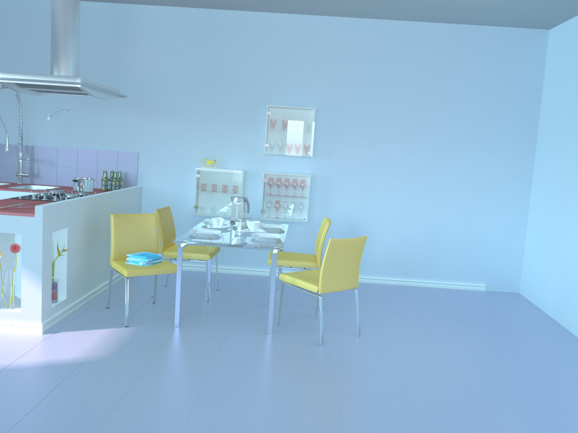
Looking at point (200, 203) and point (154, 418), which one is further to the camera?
point (200, 203)

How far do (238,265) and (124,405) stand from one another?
281cm

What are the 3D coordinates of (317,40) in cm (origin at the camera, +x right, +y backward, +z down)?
(27, -501, -165)

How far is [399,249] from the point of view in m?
5.22

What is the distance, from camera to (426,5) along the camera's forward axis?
174 inches

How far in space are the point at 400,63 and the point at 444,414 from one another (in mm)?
3394

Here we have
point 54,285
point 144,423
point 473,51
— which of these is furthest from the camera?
point 473,51

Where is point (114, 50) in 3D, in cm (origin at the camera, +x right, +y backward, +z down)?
(-164, -509, -157)

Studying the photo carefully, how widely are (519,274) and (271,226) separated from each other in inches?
100

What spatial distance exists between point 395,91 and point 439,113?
46cm

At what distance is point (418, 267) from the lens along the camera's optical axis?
523cm

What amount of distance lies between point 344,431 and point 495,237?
335 centimetres

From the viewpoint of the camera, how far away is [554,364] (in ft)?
11.1

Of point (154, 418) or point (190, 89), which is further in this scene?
point (190, 89)

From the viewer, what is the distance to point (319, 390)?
2.81 metres

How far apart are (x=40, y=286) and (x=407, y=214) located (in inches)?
129

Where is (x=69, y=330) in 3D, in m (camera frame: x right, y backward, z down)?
(-1.40, -3.46, 0.73)

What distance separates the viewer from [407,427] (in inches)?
97.5

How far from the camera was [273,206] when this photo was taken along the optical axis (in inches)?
199

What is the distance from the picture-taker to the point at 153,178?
5224mm

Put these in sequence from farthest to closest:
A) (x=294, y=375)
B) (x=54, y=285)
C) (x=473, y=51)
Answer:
(x=473, y=51), (x=54, y=285), (x=294, y=375)

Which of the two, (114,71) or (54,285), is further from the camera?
(114,71)

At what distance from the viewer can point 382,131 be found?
5091mm
